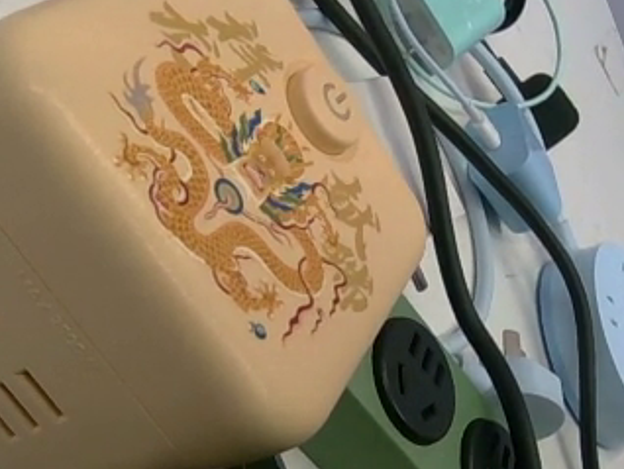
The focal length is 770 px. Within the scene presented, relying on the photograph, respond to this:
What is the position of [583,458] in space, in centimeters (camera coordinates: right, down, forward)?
(12.2, 10.1, 34.1)

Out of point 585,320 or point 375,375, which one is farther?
point 585,320

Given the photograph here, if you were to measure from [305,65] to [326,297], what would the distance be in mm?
36

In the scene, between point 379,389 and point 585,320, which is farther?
point 585,320

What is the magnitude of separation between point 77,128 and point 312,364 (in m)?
0.040

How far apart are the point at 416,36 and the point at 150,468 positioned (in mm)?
288

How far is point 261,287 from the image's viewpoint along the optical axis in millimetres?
93

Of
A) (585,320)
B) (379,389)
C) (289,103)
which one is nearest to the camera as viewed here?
(289,103)

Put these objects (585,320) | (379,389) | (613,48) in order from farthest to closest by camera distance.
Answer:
(613,48)
(585,320)
(379,389)

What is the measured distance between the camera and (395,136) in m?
0.295

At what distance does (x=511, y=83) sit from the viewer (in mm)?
403

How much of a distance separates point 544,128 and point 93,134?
35.5 centimetres

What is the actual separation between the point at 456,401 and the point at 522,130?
6.88 inches

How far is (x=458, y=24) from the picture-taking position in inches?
13.89

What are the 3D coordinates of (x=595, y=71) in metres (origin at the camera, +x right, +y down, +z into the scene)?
(0.218, -0.124, 0.609)

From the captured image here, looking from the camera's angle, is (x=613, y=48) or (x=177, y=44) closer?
(x=177, y=44)

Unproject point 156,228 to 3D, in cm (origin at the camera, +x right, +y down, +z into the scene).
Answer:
(-1.7, -0.1, 8.5)

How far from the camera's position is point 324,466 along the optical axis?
217mm

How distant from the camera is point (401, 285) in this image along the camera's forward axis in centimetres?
11.6

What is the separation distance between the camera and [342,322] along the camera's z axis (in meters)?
0.102

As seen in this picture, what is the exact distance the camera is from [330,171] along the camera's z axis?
11.1 centimetres

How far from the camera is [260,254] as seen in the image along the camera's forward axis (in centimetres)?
9.5

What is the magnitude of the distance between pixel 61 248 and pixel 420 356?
0.151 m
